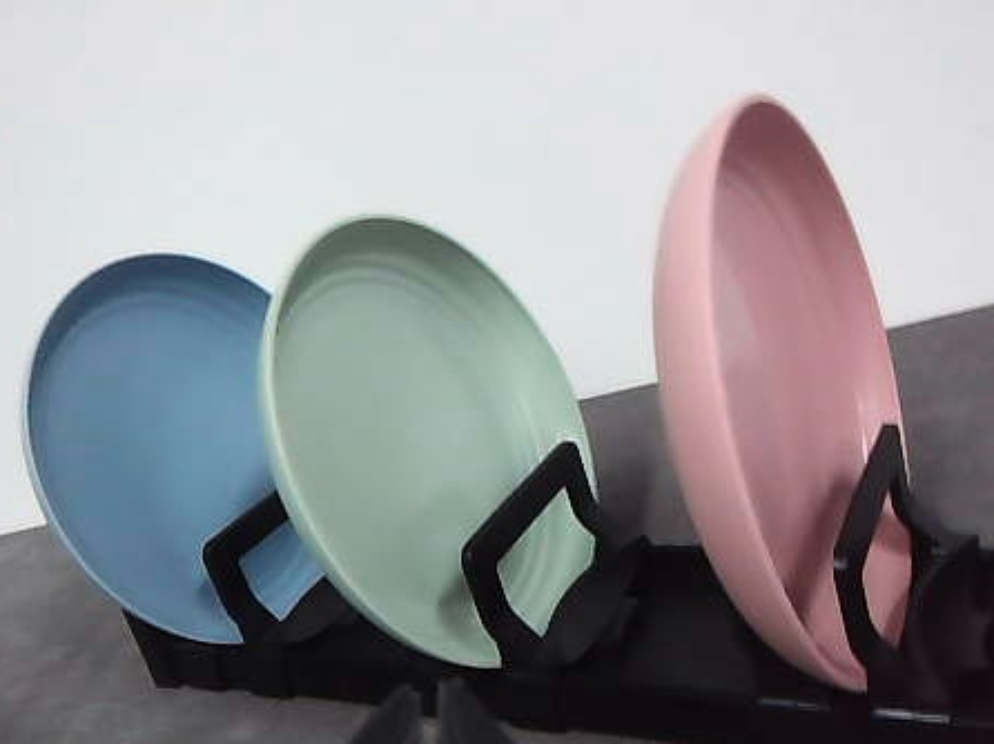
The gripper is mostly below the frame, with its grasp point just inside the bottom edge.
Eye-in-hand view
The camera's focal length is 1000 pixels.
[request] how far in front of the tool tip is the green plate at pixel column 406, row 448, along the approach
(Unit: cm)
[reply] 31.2
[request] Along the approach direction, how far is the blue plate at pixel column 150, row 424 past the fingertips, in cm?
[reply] 37.7
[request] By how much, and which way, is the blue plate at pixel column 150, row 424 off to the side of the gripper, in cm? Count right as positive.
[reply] -13.7
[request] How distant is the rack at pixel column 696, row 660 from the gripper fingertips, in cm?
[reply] 30.5
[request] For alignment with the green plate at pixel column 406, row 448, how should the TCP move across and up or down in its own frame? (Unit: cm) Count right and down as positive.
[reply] [-0.8, 7.5]
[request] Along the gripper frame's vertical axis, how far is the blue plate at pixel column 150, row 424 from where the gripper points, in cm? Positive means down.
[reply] 8.5
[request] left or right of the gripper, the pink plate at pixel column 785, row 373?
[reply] right
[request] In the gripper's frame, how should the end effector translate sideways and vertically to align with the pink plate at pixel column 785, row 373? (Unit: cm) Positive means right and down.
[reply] [14.2, 3.3]
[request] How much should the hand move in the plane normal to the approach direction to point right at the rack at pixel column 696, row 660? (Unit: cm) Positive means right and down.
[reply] [10.9, 14.3]
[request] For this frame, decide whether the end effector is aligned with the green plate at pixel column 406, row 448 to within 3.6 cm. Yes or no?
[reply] No.
